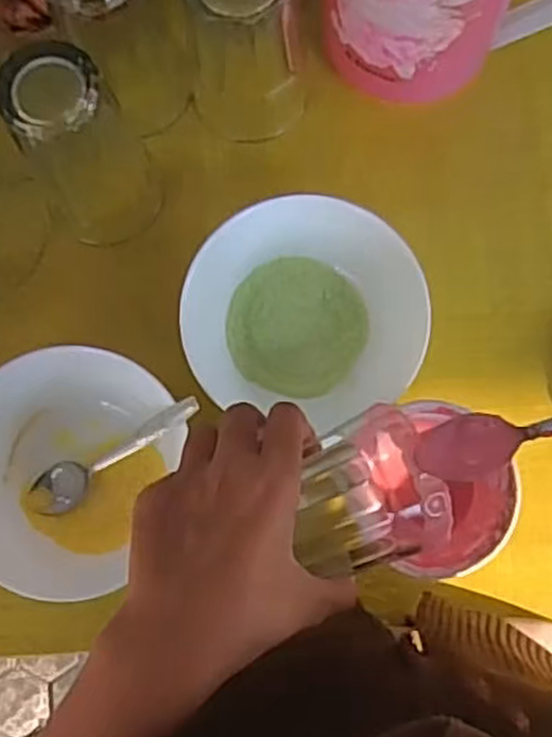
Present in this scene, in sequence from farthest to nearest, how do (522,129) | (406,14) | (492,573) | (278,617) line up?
(522,129) → (492,573) → (406,14) → (278,617)

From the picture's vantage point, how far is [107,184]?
53.1 centimetres

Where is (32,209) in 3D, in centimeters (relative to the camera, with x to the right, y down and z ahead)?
(-15.9, -10.3, 52.4)

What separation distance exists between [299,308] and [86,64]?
0.19 meters

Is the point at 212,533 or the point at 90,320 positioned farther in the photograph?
the point at 90,320

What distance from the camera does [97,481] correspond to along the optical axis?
0.50 m

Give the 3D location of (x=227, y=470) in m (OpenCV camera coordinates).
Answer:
(-0.021, 0.044, 0.339)

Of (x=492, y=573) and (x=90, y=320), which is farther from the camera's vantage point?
(x=90, y=320)

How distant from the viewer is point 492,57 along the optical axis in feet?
1.79

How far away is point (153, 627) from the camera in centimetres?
30.9

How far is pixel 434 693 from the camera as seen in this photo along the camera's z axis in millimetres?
349

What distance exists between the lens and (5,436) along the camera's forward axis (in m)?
0.50

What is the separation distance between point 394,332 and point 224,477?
7.41 inches

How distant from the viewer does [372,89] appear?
1.789ft

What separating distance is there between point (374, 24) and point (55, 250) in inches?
9.78

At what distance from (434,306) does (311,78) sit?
0.18 metres

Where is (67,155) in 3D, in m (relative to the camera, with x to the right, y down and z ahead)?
(-0.134, -0.137, 0.518)

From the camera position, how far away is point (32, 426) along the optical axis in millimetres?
507

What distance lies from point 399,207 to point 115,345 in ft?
0.71

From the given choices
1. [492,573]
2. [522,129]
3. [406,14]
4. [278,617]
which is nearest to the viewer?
[278,617]

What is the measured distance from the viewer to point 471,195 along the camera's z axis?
537 millimetres

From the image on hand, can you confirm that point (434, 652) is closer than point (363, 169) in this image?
Yes

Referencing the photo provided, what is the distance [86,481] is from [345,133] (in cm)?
28.9
